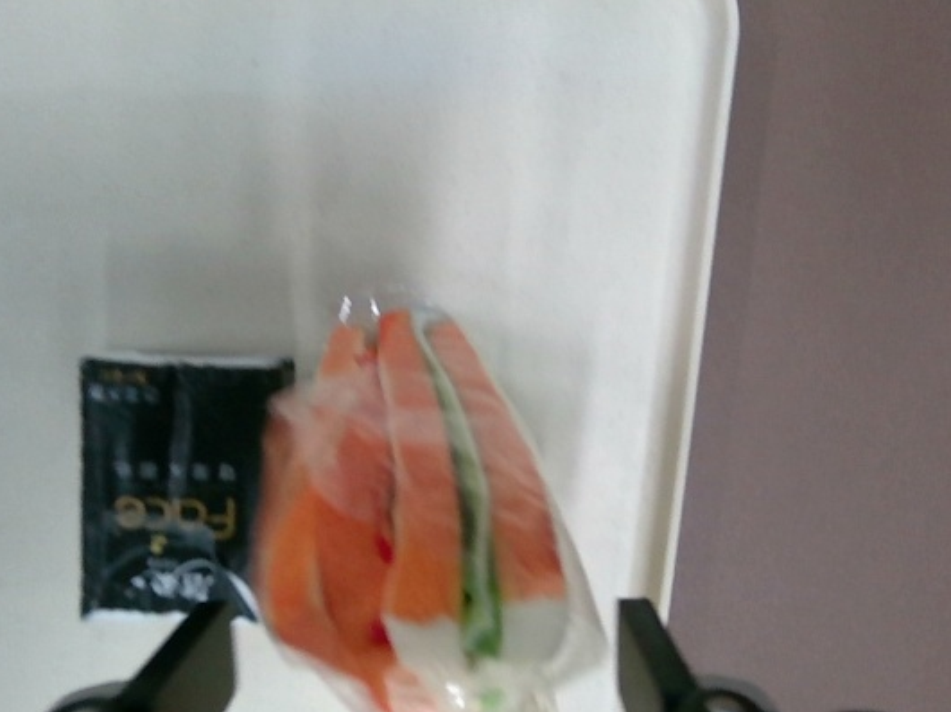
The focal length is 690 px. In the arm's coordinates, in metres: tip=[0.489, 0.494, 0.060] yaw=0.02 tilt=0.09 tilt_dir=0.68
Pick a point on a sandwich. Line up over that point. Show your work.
Sandwich: pixel (422, 551)
Going straight down, the gripper lands at: (431, 609)
Offset right in the picture ≈ -0.001 m
Offset up in the picture ≈ 0.017 m
Picture right, in the arm's axes = (cos(yaw), sin(yaw)) = (cos(0.02), sin(0.02)) = (1.000, 0.020)
Picture up, in the arm's axes = (-sin(yaw), cos(yaw)) = (-0.020, 1.000)
Move = offset right × picture right + offset up × picture up = -0.001 × (1.000, 0.020) + 0.017 × (-0.020, 1.000) = (-0.001, 0.017) m
Target = tip + move = (0.489, 0.494) + (-0.001, 0.017) = (0.488, 0.511) m
Length of the move = √((-0.001)² + 0.017²) = 0.017 m
Lined up to begin with (within 0.02 m)? 0.017 < 0.02, so yes
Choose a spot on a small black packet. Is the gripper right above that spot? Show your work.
Small black packet: pixel (180, 485)
Going straight down, the gripper lands at: (431, 609)
Offset right in the picture ≈ -0.067 m
Offset up in the picture ≈ 0.021 m
Picture right, in the arm's axes = (cos(yaw), sin(yaw)) = (cos(0.02), sin(0.02)) = (1.000, 0.020)
Picture up, in the arm's axes = (-sin(yaw), cos(yaw)) = (-0.020, 1.000)
Move = offset right × picture right + offset up × picture up = -0.067 × (1.000, 0.020) + 0.021 × (-0.020, 1.000) = (-0.067, 0.020) m
Target = tip + move = (0.489, 0.494) + (-0.067, 0.020) = (0.422, 0.514) m
Length of the move = √((-0.067)² + 0.020²) = 0.070 m
Lined up (within 0.02 m)? 0.070 ≥ 0.02, so no
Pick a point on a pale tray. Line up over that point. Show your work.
Pale tray: pixel (431, 138)
Going straight down, the gripper lands at: (431, 609)
Offset right in the picture ≈ 0.003 m
Offset up in the picture ≈ 0.118 m
Picture right, in the arm's axes = (cos(yaw), sin(yaw)) = (cos(0.02), sin(0.02)) = (1.000, 0.020)
Picture up, in the arm's axes = (-sin(yaw), cos(yaw)) = (-0.020, 1.000)
Move = offset right × picture right + offset up × picture up = 0.003 × (1.000, 0.020) + 0.118 × (-0.020, 1.000) = (0.001, 0.118) m
Target = tip + move = (0.489, 0.494) + (0.001, 0.118) = (0.490, 0.612) m
Length of the move = √(0.001² + 0.118²) = 0.118 m
Lined up to begin with (within 0.02 m)? 0.118 ≥ 0.02, so no
